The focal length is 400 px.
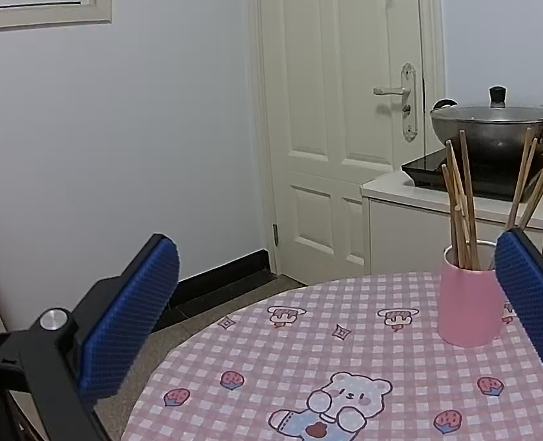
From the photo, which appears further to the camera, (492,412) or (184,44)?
(184,44)

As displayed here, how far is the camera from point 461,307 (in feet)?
1.332

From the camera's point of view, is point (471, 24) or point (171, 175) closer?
point (471, 24)

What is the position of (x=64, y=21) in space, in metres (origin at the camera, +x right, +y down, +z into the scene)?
(-0.837, -0.693, 1.262)

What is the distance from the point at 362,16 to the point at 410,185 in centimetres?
76.4

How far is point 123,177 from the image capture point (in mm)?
1577

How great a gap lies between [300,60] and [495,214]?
3.803 ft

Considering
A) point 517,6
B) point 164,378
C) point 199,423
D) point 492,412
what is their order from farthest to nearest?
point 517,6, point 164,378, point 199,423, point 492,412

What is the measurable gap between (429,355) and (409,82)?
39.32 inches

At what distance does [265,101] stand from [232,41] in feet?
1.059

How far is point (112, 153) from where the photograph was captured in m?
1.524

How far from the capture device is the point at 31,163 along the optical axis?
4.371ft

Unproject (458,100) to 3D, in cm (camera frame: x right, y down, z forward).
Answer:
(55.9, -34.7, 106.7)

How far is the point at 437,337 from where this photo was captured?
17.66 inches

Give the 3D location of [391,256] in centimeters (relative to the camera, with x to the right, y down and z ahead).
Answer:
(25.1, 8.3, 82.7)

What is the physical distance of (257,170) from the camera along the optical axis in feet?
6.449

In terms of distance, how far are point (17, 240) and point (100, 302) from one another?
1.594m

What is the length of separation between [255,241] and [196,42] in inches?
40.08

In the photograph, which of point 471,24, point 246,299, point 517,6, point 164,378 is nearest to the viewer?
point 164,378

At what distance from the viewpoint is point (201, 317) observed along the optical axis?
69.85 inches

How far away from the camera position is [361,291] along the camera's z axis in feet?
1.907

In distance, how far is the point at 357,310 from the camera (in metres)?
0.536

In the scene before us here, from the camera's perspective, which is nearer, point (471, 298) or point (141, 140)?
point (471, 298)
